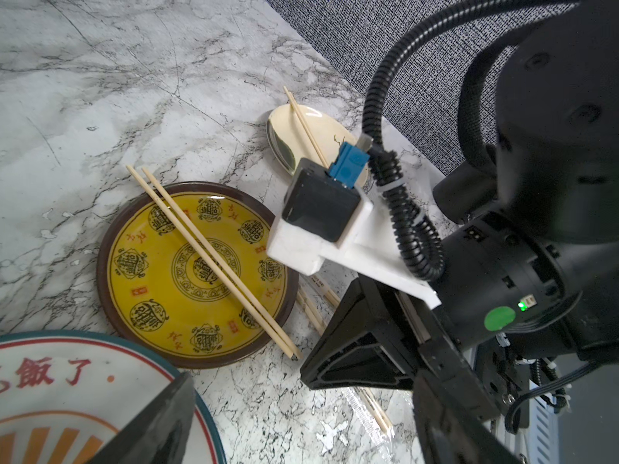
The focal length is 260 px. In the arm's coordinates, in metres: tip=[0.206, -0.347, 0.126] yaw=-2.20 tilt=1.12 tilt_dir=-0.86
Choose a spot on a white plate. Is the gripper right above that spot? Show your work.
White plate: pixel (34, 397)
Where the gripper would land: (230, 403)
Gap right in the image ≈ -0.105 m
Gap up in the image ≈ -0.001 m
Image right, in the arm's axes = (cos(yaw), sin(yaw)) = (cos(-2.20), sin(-2.20)) = (-0.589, -0.808)
Image up, in the arm's axes = (-sin(yaw), cos(yaw)) = (0.808, -0.589)
Move = gap right × image right + gap up × image up = -0.105 × (-0.589, -0.808) + (-0.001) × (0.808, -0.589) = (0.061, 0.085) m
New position = tip + move = (0.206, -0.347) + (0.061, 0.085) = (0.267, -0.262) m
Length of the move = √(0.061² + 0.085²) = 0.105 m
Lined up (within 0.02 m)? 0.105 ≥ 0.02, so no
